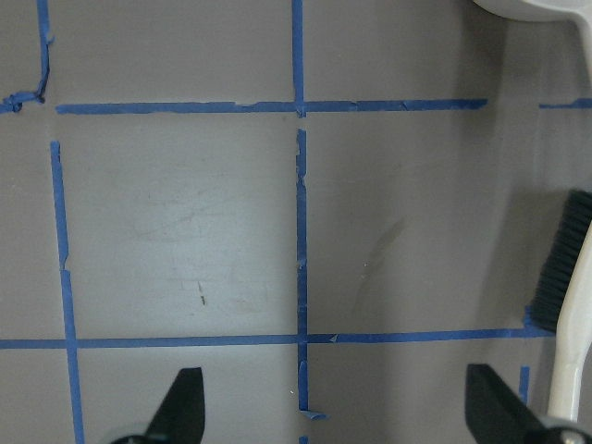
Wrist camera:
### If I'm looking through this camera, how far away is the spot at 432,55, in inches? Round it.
~16 in.

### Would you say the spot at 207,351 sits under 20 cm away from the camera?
No.

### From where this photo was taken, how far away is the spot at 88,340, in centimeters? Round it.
~45 cm.

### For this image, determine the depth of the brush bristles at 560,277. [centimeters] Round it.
~45 cm.

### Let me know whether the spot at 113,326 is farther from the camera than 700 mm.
No.

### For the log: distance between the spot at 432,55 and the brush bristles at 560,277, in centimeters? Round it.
~26 cm.

